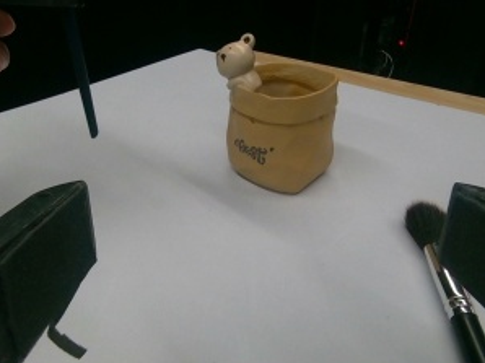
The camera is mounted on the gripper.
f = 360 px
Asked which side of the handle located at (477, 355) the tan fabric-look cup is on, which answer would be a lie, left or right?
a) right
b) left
a)
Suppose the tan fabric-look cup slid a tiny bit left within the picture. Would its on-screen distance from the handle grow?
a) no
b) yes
b)
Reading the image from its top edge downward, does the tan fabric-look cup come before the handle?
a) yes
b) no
a)
